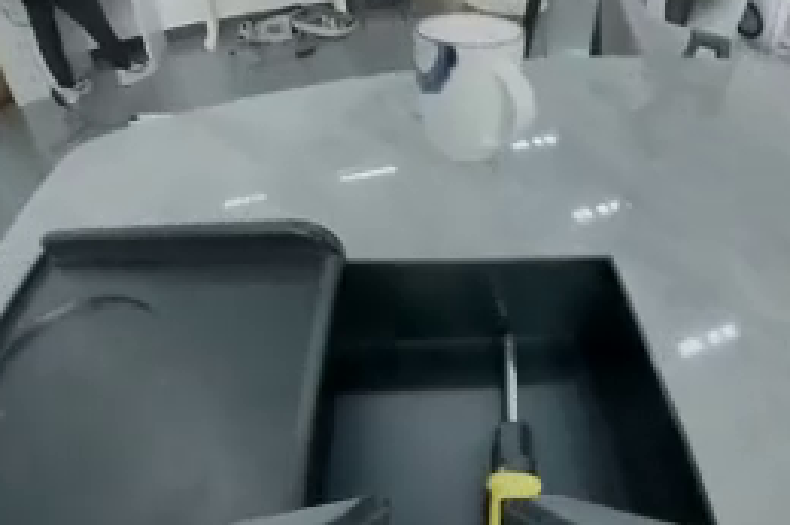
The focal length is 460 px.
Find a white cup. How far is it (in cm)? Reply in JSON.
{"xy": [475, 95], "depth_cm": 29.4}
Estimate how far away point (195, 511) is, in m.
0.109
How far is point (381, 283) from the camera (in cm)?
20.2
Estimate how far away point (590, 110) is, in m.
0.412
